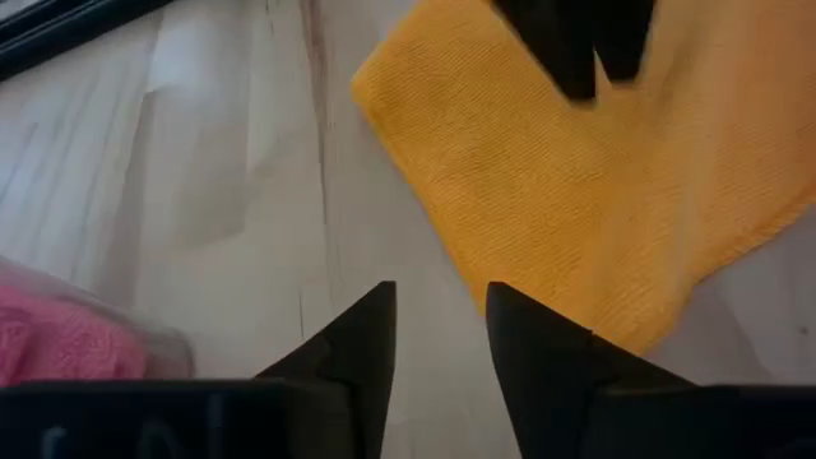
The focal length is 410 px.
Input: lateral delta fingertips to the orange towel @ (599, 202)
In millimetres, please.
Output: Roughly 63 millimetres to the right.
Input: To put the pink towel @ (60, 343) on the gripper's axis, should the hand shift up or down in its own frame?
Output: It's down.
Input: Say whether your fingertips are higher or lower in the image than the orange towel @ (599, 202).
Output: The fingertips are lower in the image.
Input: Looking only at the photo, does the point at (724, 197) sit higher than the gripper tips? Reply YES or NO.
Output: YES.
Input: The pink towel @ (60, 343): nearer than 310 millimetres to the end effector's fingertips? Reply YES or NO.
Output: YES.
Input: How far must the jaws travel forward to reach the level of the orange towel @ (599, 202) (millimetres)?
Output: Estimated 59 millimetres.
